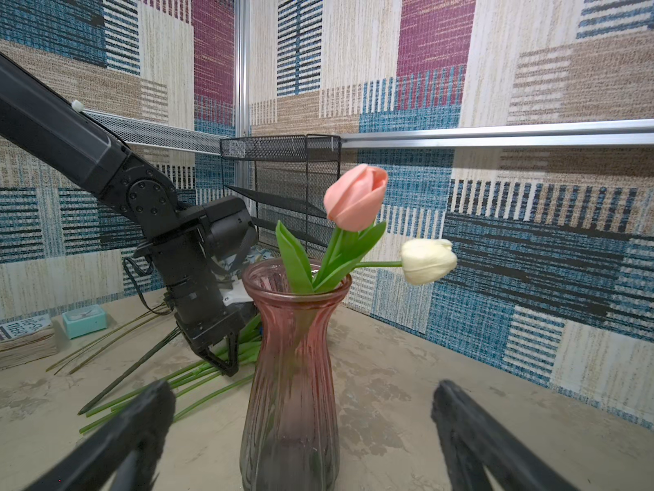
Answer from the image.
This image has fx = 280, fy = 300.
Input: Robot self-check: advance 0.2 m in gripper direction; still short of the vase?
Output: Nope
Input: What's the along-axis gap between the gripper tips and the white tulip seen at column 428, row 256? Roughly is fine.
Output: 0.13 m
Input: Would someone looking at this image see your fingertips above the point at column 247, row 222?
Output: Nope
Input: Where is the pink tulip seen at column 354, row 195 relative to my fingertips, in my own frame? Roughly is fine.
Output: 0.03 m right / 0.04 m up / 0.10 m forward
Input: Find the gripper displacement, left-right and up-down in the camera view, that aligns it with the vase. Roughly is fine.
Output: 0.01 m left / 0.19 m down
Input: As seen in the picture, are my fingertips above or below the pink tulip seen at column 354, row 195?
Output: Below
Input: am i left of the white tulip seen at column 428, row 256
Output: Yep
